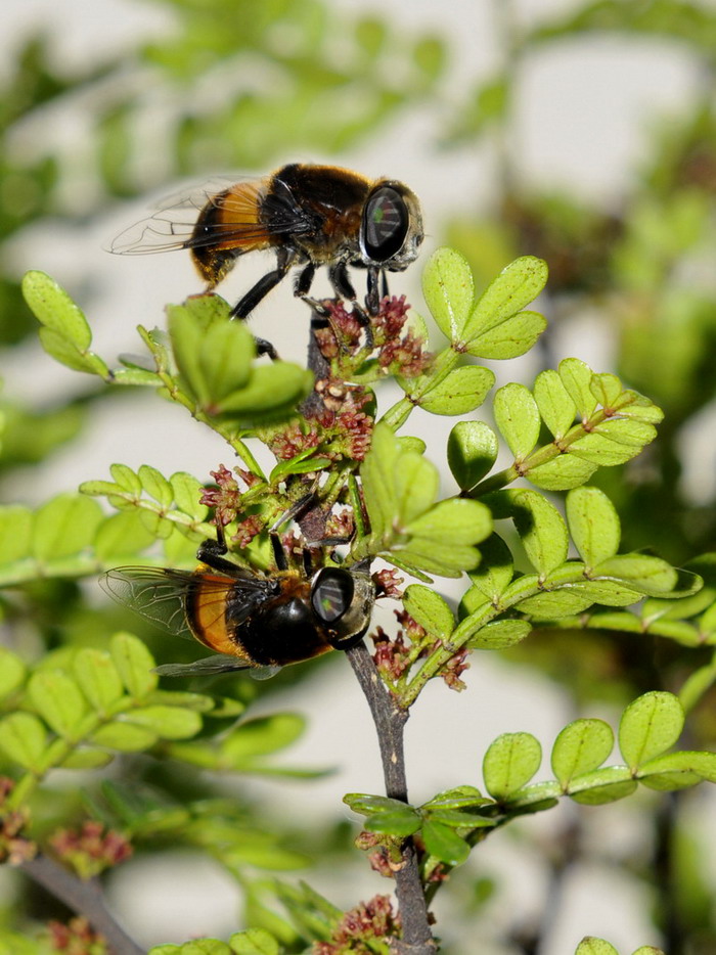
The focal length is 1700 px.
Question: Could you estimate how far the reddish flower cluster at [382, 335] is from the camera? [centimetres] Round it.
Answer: 9

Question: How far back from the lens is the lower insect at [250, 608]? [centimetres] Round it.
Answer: 10

